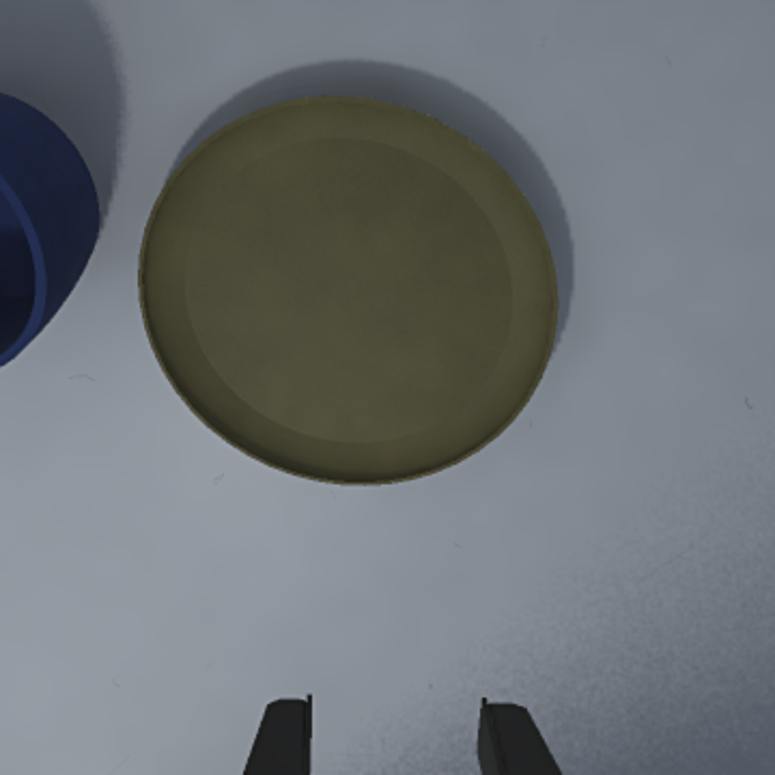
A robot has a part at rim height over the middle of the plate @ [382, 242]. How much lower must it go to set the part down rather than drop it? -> 1 cm.
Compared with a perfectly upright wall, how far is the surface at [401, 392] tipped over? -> 90 degrees.
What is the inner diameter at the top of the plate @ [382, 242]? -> 15 cm.
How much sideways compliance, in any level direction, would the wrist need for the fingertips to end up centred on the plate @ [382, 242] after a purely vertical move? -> 4 cm.
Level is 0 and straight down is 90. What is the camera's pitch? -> 59 degrees.
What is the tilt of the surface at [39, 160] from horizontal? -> 85 degrees.
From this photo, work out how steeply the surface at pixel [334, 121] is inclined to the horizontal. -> 22 degrees.
